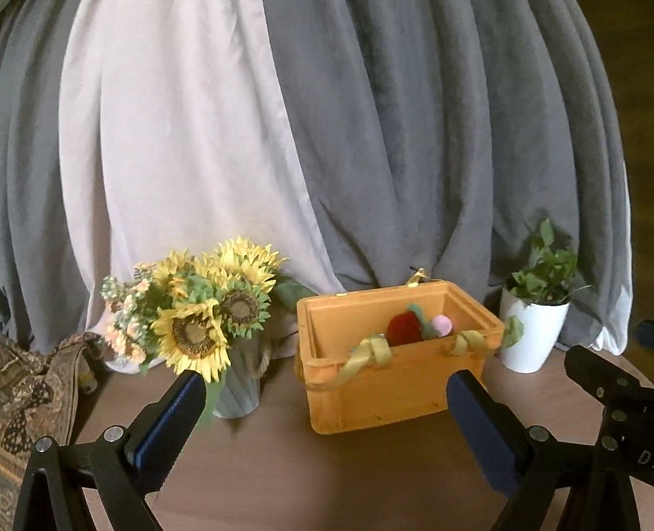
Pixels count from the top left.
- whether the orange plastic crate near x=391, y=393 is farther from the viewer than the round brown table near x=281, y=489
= yes
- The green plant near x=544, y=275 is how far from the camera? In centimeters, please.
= 40.3
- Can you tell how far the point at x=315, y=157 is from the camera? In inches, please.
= 19.3
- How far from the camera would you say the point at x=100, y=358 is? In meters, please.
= 0.482
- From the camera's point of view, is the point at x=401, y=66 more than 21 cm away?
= yes
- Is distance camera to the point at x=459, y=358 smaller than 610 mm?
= yes
